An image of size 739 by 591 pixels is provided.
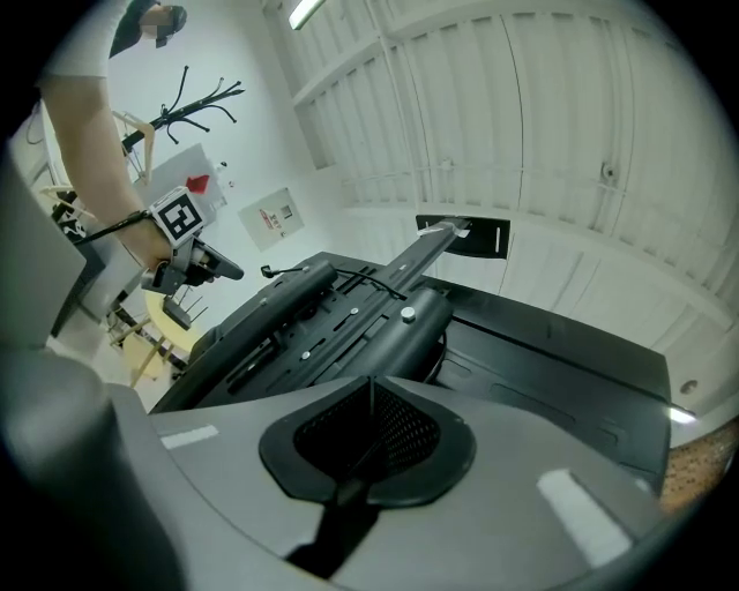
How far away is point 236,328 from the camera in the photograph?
0.739 feet

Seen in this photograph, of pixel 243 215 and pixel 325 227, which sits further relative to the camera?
pixel 325 227

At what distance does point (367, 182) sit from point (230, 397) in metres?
2.184

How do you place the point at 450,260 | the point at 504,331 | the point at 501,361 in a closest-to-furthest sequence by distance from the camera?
the point at 501,361 < the point at 504,331 < the point at 450,260

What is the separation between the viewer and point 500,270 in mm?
1420

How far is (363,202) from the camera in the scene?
2.101 meters

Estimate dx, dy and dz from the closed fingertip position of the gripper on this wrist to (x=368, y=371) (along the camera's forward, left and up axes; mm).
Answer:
(26, -5, -11)

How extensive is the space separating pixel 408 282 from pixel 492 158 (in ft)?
4.552

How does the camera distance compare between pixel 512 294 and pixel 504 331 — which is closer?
pixel 504 331

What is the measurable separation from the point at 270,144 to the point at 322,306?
2158 millimetres

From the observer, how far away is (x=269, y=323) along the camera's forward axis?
0.808 ft

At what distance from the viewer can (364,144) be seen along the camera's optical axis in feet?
4.940

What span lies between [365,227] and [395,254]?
58.0cm

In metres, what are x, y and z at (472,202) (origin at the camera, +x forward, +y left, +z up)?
(1.232, -0.839, 0.738)

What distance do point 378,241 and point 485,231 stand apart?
7.088ft

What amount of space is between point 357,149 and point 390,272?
202.0 cm

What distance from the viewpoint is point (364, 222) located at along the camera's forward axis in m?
2.347

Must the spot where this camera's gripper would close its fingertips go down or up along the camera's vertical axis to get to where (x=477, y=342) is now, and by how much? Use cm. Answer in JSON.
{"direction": "down", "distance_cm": 2.6}

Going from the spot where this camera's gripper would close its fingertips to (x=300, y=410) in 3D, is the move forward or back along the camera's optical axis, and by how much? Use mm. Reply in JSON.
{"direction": "back", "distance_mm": 42}

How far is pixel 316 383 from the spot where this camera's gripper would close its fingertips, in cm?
9.8

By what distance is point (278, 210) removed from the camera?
1619mm

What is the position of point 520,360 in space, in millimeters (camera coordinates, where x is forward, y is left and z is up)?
(189, -207, -97)

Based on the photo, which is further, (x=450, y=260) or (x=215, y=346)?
(x=450, y=260)

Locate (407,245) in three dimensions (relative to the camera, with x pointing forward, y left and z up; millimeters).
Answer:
(2099, -439, 575)

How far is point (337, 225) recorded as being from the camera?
2224mm

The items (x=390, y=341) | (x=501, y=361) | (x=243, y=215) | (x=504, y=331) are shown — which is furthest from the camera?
(x=243, y=215)

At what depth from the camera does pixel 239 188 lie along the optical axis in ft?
4.182
